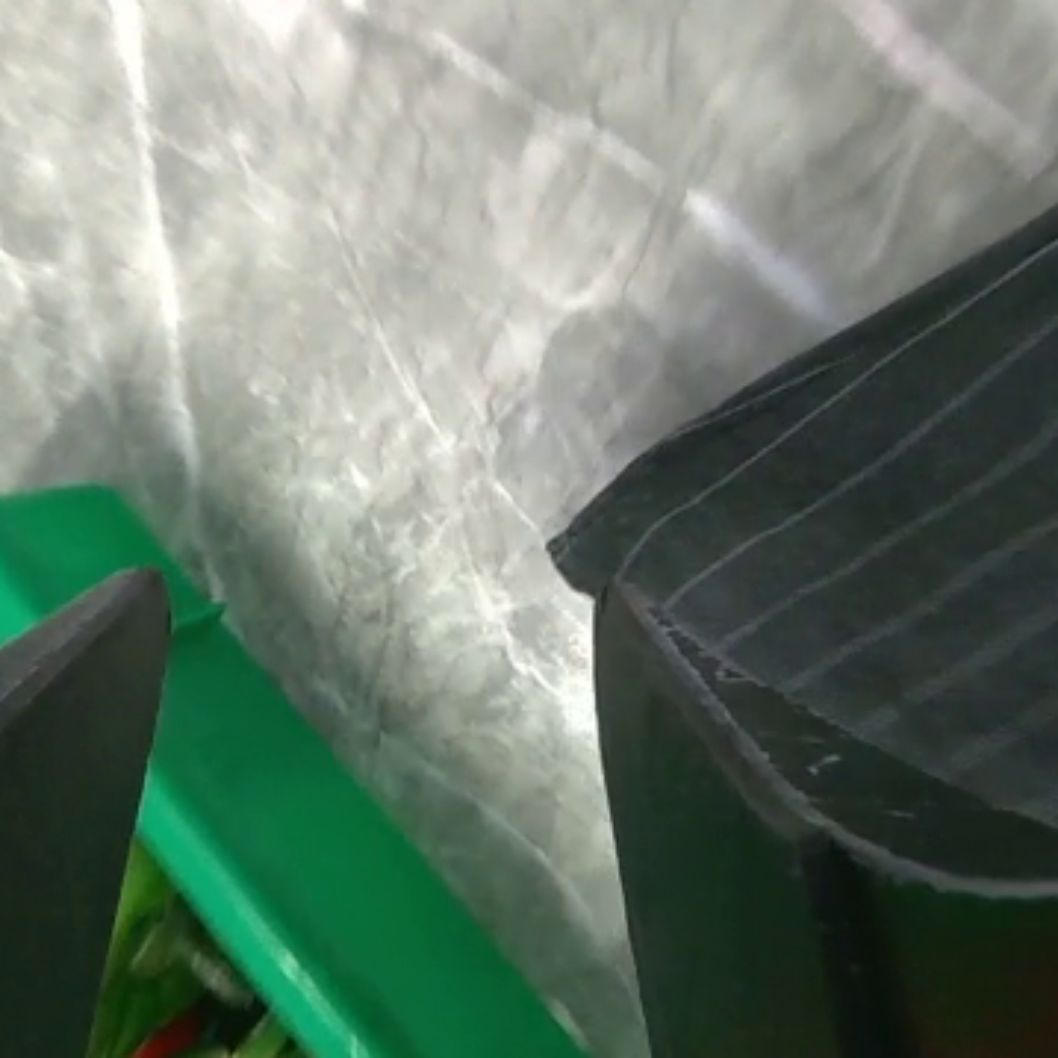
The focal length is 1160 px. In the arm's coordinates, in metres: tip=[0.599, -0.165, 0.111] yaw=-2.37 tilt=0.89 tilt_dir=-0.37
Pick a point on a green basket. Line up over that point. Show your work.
Green basket: pixel (310, 844)
Spot straight below the gripper: (594, 522)
Offset right in the picture ≈ -0.046 m
Offset up in the picture ≈ -0.063 m
Picture right, in the arm's axes = (cos(yaw), sin(yaw)) = (cos(-2.37), sin(-2.37)) = (-0.717, -0.697)
Picture up, in the arm's axes = (-sin(yaw), cos(yaw)) = (0.697, -0.717)
Move = offset right × picture right + offset up × picture up = -0.046 × (-0.717, -0.697) + (-0.063) × (0.697, -0.717) = (-0.011, 0.077) m
New position = tip + move = (0.599, -0.165) + (-0.011, 0.077) = (0.588, -0.088) m
Length of the move = √((-0.011)² + 0.077²) = 0.078 m
Already lined up (within 0.02 m)? 0.078 ≥ 0.02, so no
